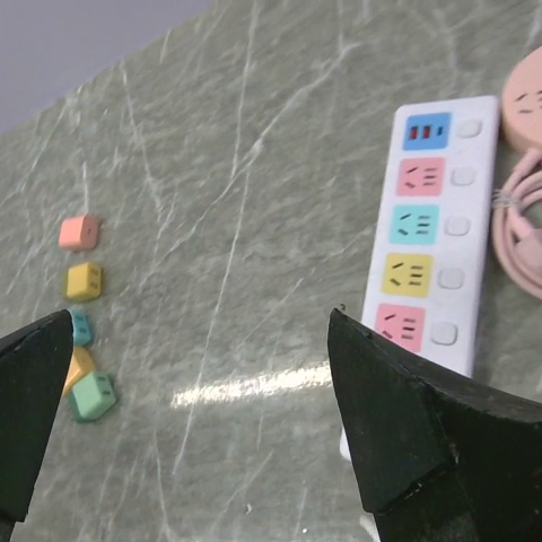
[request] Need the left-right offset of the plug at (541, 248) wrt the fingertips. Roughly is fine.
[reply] My estimate is 23cm right.
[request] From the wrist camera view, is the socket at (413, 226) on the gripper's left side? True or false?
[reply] False.
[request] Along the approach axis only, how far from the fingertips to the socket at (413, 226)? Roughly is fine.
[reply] Still 17cm.
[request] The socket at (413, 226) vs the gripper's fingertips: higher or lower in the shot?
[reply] The socket at (413, 226) is higher in the shot.
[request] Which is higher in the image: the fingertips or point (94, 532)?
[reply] In the image, the fingertips appear higher than point (94, 532).
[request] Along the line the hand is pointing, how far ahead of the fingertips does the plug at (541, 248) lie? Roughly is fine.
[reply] Roughly 12cm.
